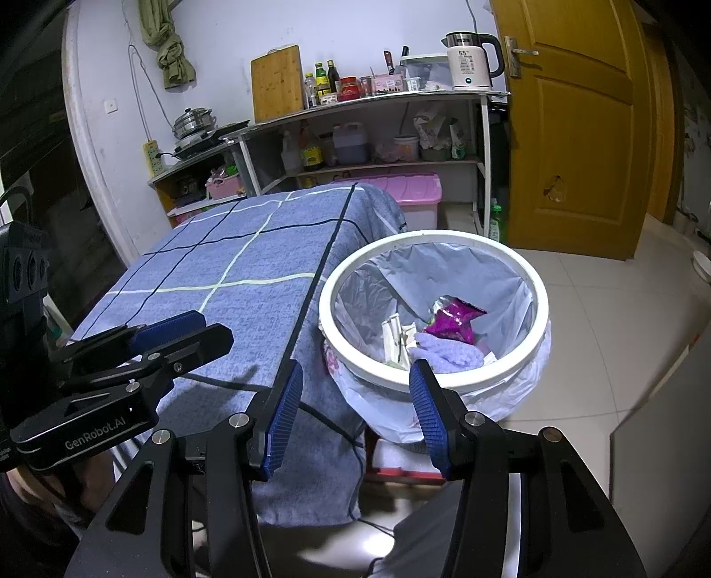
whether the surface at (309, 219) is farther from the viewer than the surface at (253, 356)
Yes
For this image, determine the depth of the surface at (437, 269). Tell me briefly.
I'd say 0.375 m.
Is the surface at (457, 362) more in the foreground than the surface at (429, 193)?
Yes
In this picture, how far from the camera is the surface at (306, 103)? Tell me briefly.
About 1.163 m from the camera.
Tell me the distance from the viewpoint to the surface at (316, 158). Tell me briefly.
Approximately 1.257 m.
